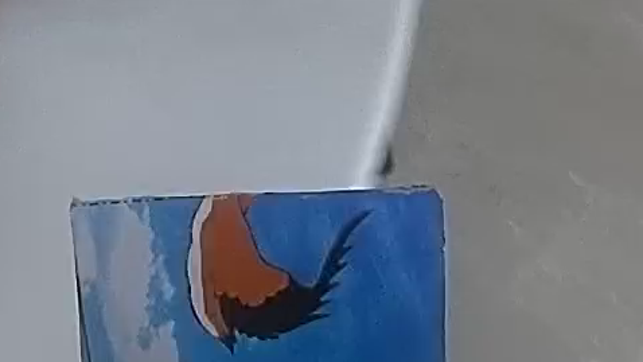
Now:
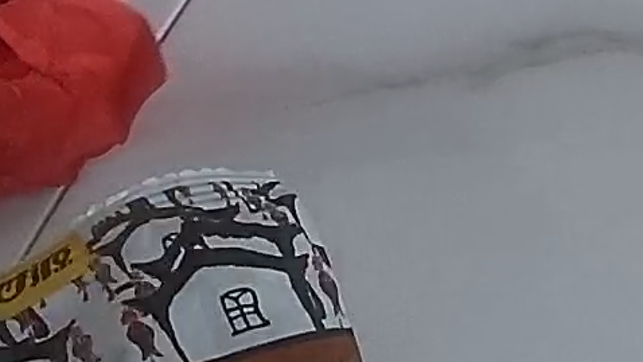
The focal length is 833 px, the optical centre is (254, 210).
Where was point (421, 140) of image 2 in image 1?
[77, 15]
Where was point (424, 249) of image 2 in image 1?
[58, 66]
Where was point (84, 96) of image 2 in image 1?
out of view
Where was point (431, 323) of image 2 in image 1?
[49, 99]
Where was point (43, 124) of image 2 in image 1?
out of view
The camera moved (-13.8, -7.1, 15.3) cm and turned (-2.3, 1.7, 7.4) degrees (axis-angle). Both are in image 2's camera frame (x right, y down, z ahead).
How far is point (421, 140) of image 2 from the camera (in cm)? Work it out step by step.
Same point in image 1: (77, 15)
Lens distortion: small
With the camera's turn undone = (77, 15) rotated by (2.3, -1.7, -7.4) degrees = (23, 4)
Disparity in x = 23 - 421 = -398 px
Pixels from centre = 23 - 254 = -231 px
Depth = (focal length * move right - pixels from centre * move ahead) / disparity = (833 * (-13.8) - (-231) * 15.3) / (-398) = (-11495.4 - (-3534.3)) / (-398) = -7961.1 / (-398) = 20.0 cm
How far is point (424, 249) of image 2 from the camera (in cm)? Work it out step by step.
Same point in image 1: (58, 66)
Lens distortion: small
With the camera's turn undone = (58, 66) rotated by (2.3, -1.7, -7.4) degrees = (11, 59)
Disparity in x = 11 - 424 = -413 px
Pixels from centre = 11 - 254 = -243 px
Depth = (focal length * move right - pixels from centre * move ahead) / disparity = (833 * (-13.8) - (-243) * 15.3) / (-413) = (-11495.4 - (-3717.9)) / (-413) = -7777.5 / (-413) = 18.8 cm
